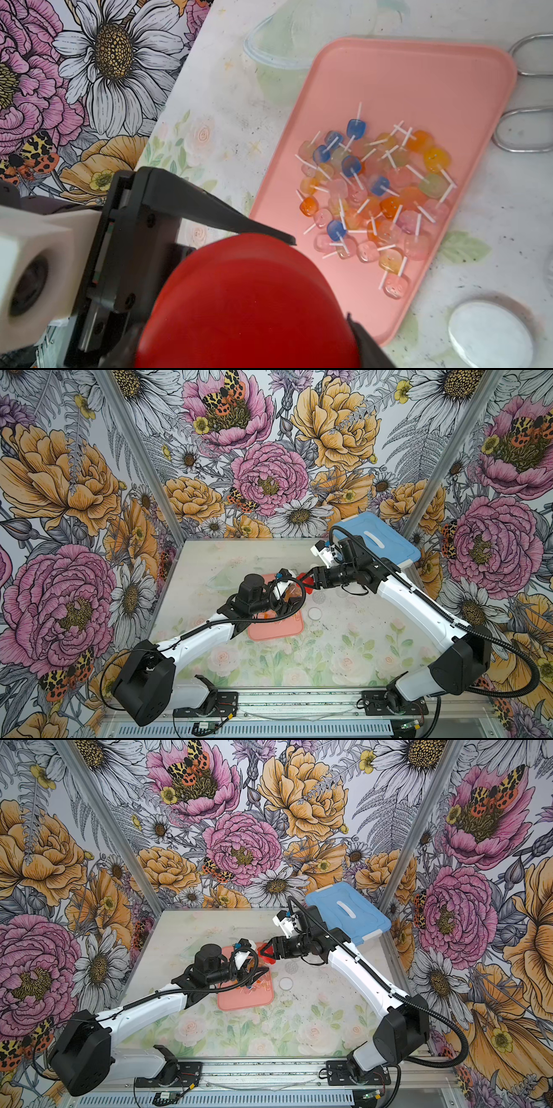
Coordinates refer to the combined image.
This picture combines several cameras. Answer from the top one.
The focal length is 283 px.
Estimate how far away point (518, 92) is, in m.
0.263
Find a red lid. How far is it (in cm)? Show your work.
Location: (245, 324)
Opposite edges: (147, 323), (347, 323)
Size in pixels = 347 − 147 = 200 px
True size ≈ 5.9 cm
Depth = focal length × true size ÷ size in pixels = 283 × 5.9 ÷ 200 = 8.3 cm
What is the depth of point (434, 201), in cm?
28.0
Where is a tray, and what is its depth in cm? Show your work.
Location: (398, 76)
Opposite edges: (286, 124), (457, 205)
Size in pixels = √((457 − 286)² + (205 − 124)²) = 189 px
True size ≈ 22.3 cm
Depth = focal length × true size ÷ size in pixels = 283 × 22.3 ÷ 189 = 33.4 cm
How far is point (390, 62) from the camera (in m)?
0.342
